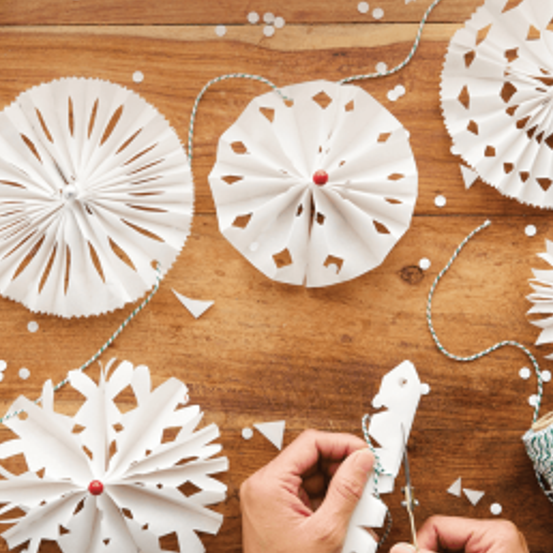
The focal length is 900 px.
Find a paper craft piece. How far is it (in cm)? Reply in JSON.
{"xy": [76, 198], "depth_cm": 56.5}
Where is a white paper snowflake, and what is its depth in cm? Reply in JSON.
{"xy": [112, 481], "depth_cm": 54.1}
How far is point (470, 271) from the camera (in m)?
0.595
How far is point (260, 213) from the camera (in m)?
0.574
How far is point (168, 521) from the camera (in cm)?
55.8
